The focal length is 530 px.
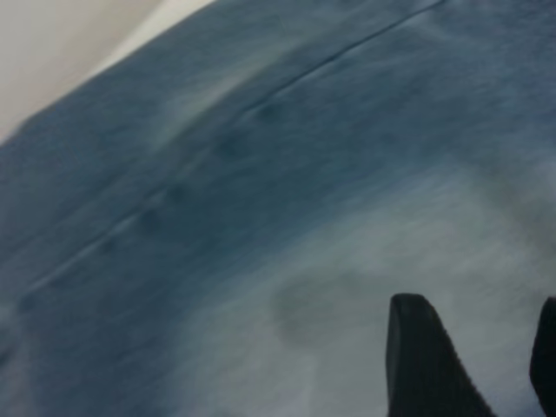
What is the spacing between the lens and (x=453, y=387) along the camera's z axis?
0.086 meters

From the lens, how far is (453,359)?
0.095 meters

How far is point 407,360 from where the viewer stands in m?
0.097

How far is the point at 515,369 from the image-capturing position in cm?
19.4

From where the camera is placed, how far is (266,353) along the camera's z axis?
8.30 inches

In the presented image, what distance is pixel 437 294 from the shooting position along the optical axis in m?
0.209
